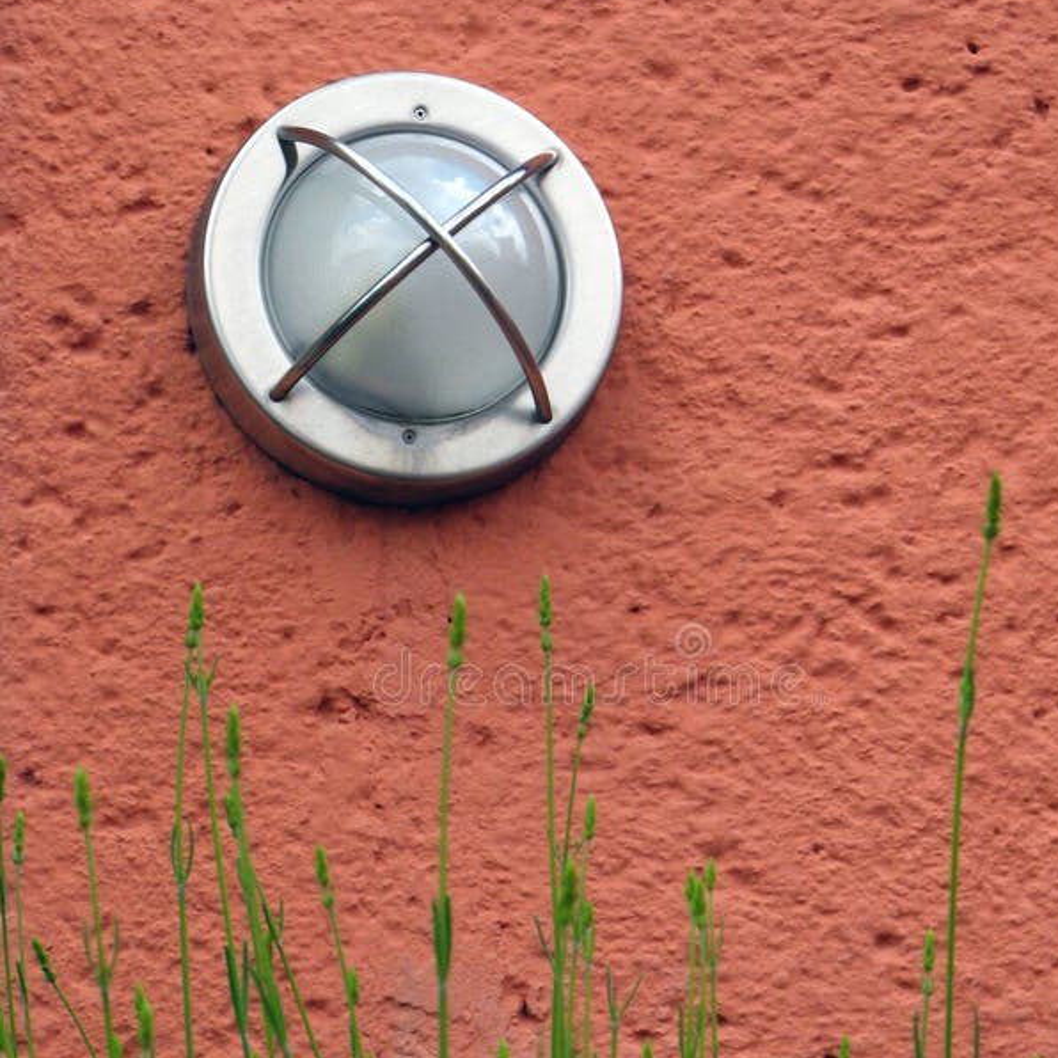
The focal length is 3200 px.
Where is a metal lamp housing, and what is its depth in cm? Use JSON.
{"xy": [410, 300], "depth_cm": 189.3}
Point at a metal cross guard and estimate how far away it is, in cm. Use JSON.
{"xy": [416, 258], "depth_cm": 186.7}
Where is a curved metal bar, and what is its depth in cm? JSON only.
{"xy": [437, 240], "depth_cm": 186.3}
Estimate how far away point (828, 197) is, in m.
2.006
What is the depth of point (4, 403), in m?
1.926
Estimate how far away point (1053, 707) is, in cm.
199.8
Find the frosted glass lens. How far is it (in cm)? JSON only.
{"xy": [430, 302], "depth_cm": 189.6}
